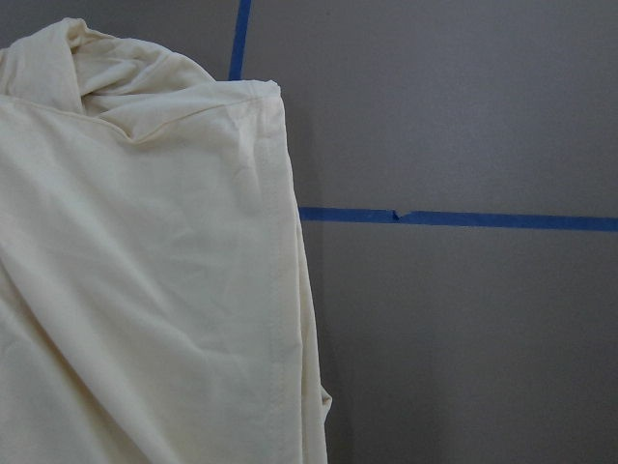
Prompt: Would you say the surface at <137, 247> sits under 10 cm away from the camera?
Response: No

Prompt: Determine whether the surface at <571, 55> is located at a distance greater than 17 cm from the camera.
Response: Yes

Prompt: Find the depth of the surface at <111, 167>. Round it.
Response: 33 cm

Prompt: Ranking the surface at <441, 17> and the surface at <221, 361> by distance from the camera, which comes out farther?
Response: The surface at <441, 17>

Prompt: What distance is there between the surface at <111, 167> and the surface at <214, 374>? Round it.
Response: 17 cm

